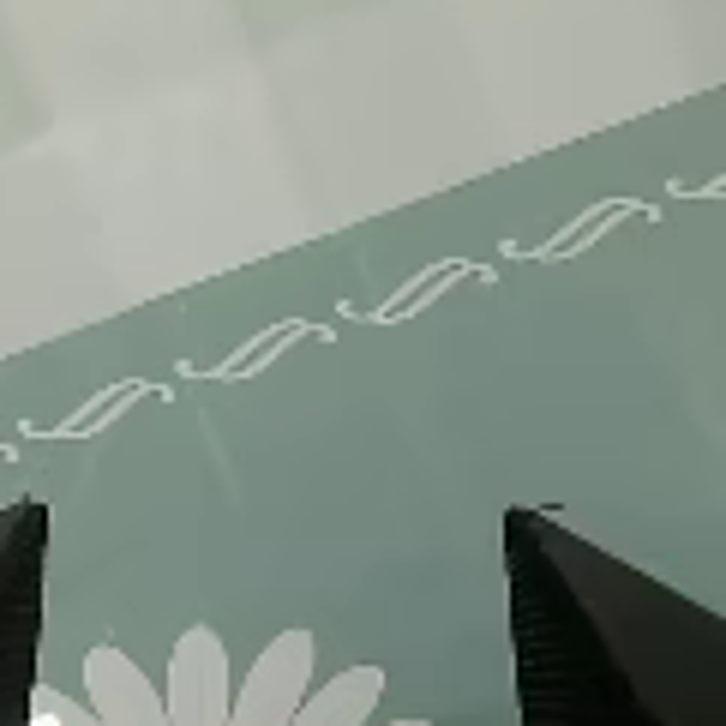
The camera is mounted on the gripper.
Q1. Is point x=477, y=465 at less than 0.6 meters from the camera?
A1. Yes

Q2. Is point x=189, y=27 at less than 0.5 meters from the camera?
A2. Yes

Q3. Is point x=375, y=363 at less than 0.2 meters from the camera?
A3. No

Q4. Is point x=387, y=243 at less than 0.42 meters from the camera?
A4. Yes

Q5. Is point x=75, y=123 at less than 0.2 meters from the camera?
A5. No

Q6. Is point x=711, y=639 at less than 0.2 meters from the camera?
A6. Yes

